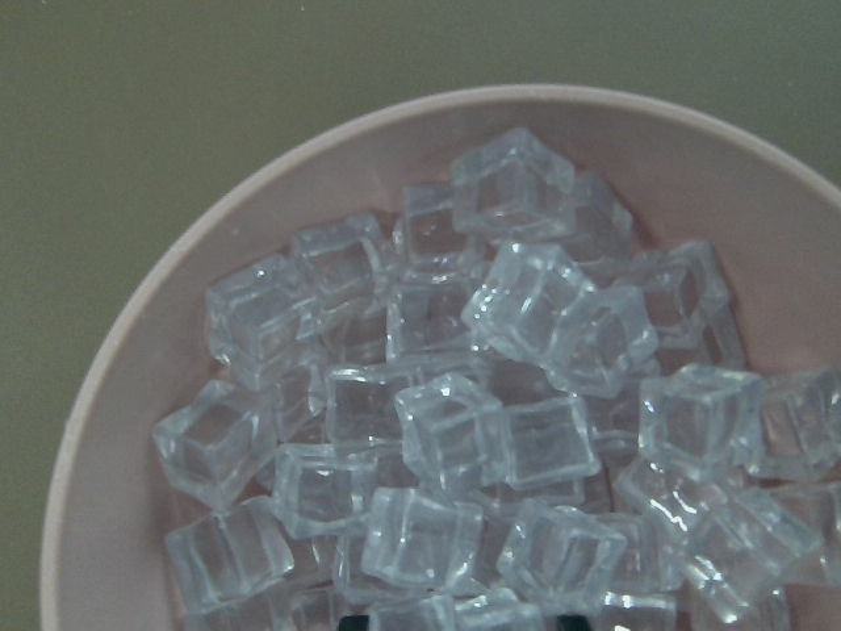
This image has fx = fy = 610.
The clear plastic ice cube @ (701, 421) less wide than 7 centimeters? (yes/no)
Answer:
Yes
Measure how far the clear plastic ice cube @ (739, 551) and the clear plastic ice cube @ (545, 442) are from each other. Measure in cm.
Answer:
Approx. 5.2 centimeters
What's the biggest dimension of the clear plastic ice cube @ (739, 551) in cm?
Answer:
Approx. 2.9 centimeters
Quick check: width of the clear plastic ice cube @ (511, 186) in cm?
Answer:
Approx. 2.9 centimeters
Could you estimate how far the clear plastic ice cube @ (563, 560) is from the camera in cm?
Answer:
Approx. 15.3 centimeters
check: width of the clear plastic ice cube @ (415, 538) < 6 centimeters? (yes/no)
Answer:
Yes
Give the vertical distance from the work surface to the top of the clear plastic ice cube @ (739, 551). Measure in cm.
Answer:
Approx. 7.5 centimeters
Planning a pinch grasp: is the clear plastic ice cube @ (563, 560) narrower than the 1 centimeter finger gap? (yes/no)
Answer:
No
